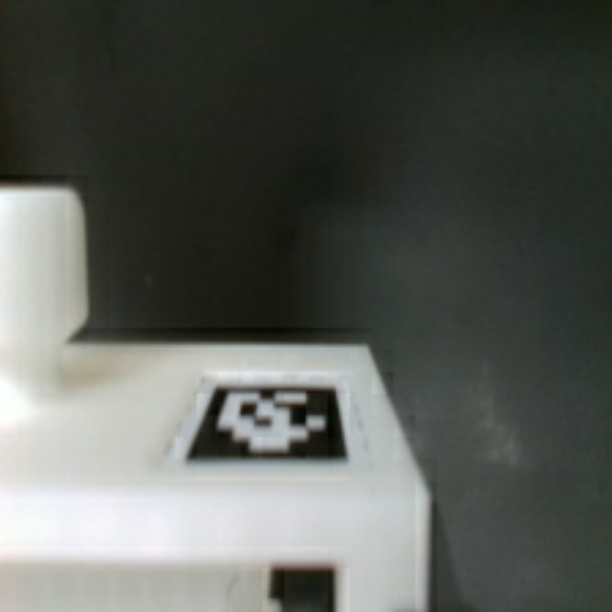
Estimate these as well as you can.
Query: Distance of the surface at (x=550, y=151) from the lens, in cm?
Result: I'd say 10.9 cm.
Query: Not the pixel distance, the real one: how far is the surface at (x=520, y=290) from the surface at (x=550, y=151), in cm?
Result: approx 2.2 cm
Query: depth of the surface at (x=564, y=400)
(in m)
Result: 0.123 m.
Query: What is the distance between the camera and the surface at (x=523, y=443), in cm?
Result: It's about 12.7 cm away.
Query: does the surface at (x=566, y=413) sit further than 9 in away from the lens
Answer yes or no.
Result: No
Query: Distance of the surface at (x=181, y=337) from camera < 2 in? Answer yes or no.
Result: No
